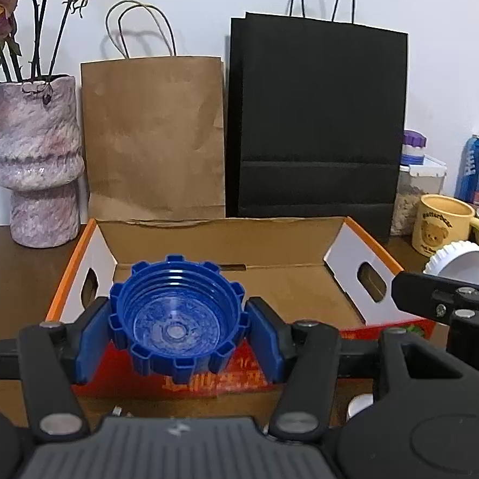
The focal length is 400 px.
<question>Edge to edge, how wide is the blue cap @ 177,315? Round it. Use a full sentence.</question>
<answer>The estimated width of the blue cap @ 177,315 is 5 cm.</answer>
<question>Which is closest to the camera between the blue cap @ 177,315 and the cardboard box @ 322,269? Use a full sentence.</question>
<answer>For the blue cap @ 177,315 versus the cardboard box @ 322,269, closer to the camera is the blue cap.</answer>
